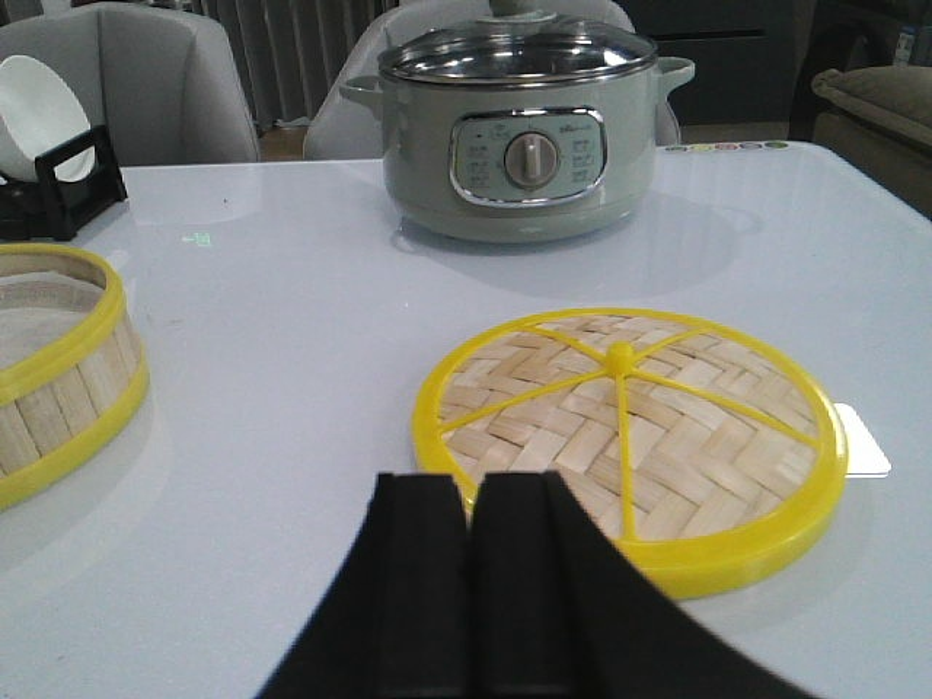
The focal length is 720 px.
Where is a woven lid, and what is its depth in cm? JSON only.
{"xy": [690, 437], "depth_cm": 33.7}
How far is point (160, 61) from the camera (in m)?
0.949
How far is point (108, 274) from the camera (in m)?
0.444
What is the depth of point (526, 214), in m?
0.562
